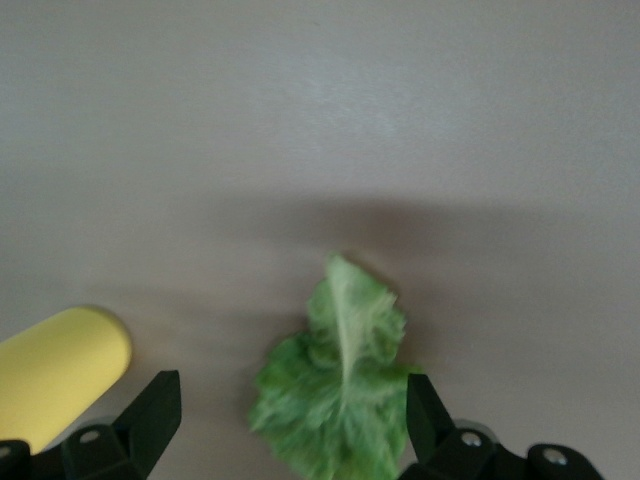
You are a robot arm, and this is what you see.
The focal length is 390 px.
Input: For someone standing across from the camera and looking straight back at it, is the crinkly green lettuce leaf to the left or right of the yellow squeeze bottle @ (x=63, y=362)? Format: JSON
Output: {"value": "left"}
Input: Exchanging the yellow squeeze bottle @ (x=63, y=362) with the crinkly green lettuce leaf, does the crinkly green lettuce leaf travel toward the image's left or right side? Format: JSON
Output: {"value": "left"}
